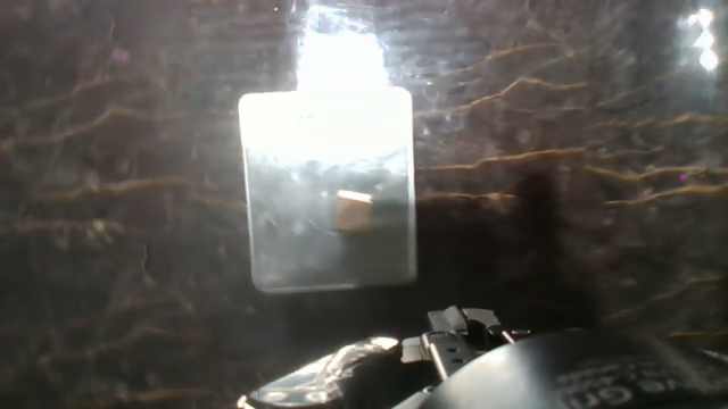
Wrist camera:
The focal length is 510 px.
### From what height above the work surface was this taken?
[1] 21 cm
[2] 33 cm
2

